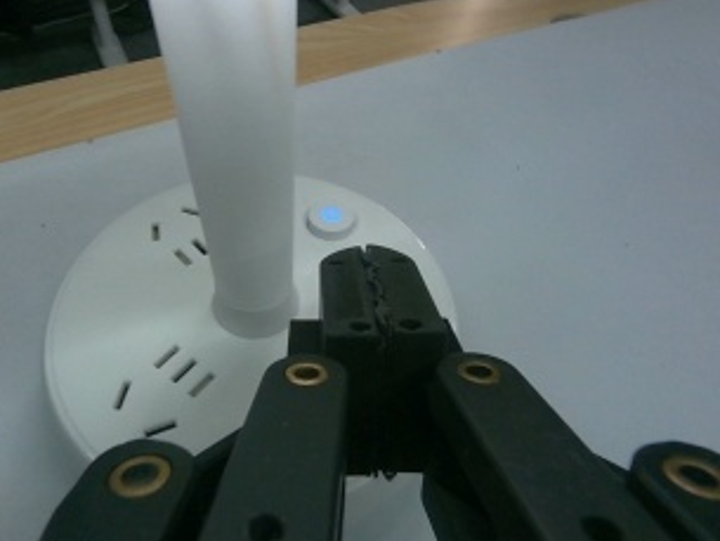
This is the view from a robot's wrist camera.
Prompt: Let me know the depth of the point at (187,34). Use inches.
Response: about 3.0 in

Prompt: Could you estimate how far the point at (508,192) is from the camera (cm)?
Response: about 23.0 cm

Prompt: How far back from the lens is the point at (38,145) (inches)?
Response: about 9.9 in

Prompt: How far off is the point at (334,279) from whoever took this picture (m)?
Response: about 0.094 m

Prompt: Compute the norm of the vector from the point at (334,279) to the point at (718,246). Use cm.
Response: about 19.8 cm

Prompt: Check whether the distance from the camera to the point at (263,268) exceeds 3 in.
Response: yes

